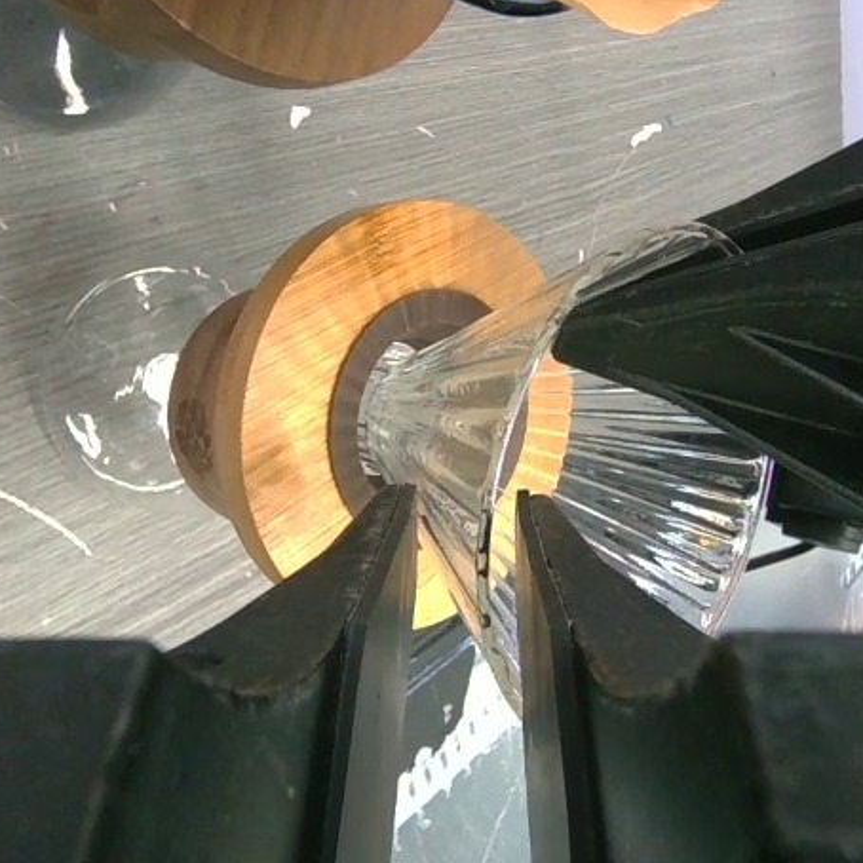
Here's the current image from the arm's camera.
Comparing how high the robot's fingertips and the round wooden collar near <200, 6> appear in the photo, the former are lower.
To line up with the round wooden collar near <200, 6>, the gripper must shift left.
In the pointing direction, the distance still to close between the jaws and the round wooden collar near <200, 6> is 63 millimeters.
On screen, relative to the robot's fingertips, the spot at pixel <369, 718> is lower.
